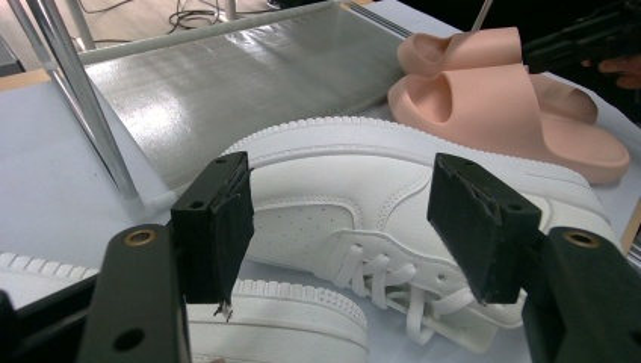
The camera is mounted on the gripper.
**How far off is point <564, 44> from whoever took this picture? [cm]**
33.9 centimetres.

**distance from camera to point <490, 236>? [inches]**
3.1 inches.

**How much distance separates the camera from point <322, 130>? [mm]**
190 millimetres.

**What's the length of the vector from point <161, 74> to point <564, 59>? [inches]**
17.7 inches.

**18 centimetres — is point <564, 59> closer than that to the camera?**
Nope.

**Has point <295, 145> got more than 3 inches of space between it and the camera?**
Yep.

